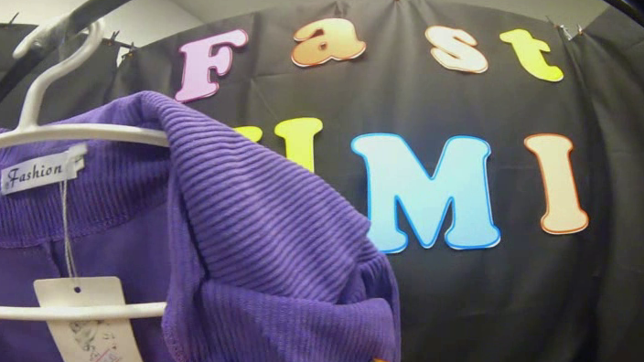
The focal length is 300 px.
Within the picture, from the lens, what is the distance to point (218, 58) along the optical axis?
95.9 cm

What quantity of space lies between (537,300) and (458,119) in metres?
0.610

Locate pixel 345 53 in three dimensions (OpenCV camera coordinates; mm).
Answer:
(83, -477, 879)

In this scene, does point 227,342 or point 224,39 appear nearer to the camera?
point 227,342

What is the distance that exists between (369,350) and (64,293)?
0.572 ft

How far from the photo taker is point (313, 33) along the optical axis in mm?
922

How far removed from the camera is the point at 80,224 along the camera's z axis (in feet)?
0.383

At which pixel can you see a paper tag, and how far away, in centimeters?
(93, 337), 10.3 centimeters

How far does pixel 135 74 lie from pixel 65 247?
123.3 cm

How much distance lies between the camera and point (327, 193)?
157 millimetres

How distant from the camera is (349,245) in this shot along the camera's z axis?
0.503 feet

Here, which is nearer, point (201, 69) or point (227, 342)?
point (227, 342)

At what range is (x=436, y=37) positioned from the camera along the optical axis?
2.732ft

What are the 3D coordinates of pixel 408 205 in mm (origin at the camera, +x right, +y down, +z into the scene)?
(216, 63, 712)

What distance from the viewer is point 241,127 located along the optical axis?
889 millimetres

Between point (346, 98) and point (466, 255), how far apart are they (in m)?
0.587

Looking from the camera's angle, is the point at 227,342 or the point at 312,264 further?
the point at 312,264

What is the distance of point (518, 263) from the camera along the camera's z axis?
62.9 centimetres
